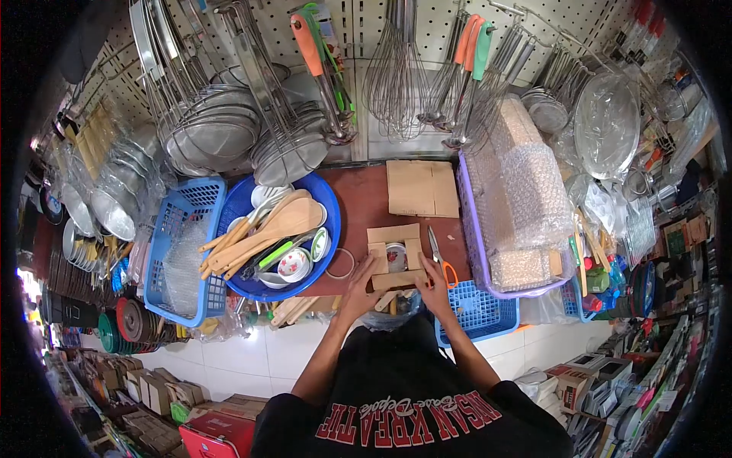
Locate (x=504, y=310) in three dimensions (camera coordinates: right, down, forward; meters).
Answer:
(0.642, 0.396, 0.992)

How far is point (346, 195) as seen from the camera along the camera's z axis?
695 millimetres

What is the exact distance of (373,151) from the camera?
756mm

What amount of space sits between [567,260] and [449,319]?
1.297ft

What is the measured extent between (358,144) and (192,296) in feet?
2.139

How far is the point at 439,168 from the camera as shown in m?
0.686

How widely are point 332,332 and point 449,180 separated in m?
0.530

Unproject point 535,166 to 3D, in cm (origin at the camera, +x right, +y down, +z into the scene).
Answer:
(28.9, -11.6, 33.9)

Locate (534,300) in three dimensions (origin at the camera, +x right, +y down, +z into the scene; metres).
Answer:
(0.765, 0.336, 0.902)

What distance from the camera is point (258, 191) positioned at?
59.2cm

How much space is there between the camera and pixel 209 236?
49.5 centimetres

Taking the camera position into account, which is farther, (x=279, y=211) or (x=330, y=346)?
(x=279, y=211)

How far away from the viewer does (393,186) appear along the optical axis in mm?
656

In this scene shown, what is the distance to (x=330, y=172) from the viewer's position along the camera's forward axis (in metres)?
0.724

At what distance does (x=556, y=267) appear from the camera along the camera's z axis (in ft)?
1.590

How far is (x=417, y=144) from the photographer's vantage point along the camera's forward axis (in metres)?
0.736

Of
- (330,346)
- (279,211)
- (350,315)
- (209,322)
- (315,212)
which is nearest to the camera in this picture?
(330,346)

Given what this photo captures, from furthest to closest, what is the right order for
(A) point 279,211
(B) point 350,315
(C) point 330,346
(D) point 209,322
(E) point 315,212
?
(D) point 209,322 → (E) point 315,212 → (A) point 279,211 → (B) point 350,315 → (C) point 330,346

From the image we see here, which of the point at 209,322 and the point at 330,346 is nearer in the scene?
the point at 330,346

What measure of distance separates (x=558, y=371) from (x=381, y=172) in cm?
182.2

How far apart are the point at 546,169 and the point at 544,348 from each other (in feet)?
8.192

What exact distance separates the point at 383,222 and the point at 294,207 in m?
0.249

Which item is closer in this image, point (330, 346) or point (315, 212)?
point (330, 346)
